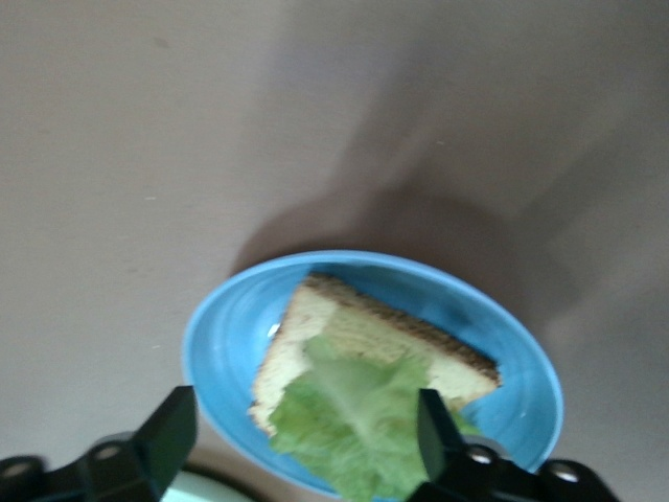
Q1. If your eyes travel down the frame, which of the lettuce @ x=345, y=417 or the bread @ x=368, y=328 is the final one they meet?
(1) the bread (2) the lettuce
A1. (2) the lettuce

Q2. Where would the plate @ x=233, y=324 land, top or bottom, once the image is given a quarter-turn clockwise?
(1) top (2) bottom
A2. (1) top

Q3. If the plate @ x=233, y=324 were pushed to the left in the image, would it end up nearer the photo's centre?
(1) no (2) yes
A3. (1) no

